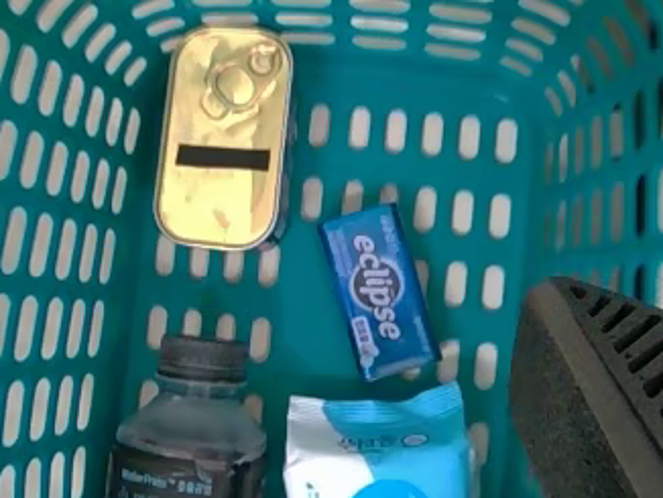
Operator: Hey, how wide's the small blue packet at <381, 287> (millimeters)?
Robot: 35 millimeters.
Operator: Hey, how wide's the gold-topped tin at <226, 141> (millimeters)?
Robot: 56 millimeters.
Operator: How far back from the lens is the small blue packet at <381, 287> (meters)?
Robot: 0.363 meters.
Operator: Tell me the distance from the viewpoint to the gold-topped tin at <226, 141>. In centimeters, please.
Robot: 35.3 centimeters.
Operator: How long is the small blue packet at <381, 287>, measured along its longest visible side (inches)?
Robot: 3.0 inches.
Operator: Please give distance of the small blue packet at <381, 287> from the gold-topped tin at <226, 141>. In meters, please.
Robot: 0.096 meters.
